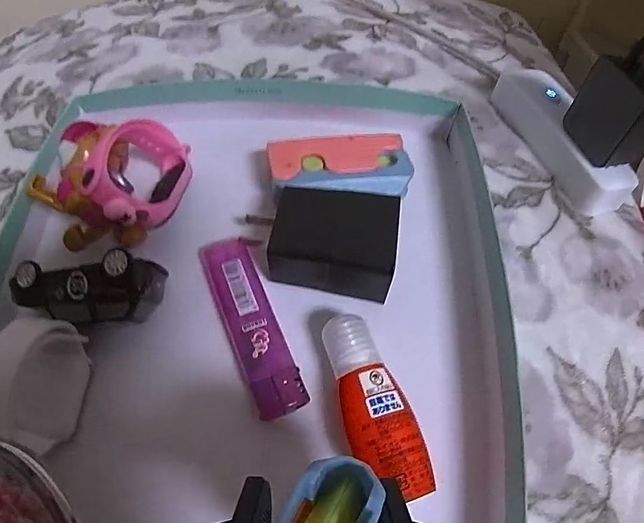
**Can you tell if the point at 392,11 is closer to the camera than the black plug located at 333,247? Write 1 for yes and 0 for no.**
0

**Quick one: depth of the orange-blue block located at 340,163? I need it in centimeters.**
20.6 cm.

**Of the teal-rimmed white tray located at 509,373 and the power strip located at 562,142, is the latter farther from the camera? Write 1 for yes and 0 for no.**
1

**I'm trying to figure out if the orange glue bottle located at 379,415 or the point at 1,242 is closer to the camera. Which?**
The orange glue bottle located at 379,415.

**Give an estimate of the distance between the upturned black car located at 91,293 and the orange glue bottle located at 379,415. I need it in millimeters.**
119 mm.

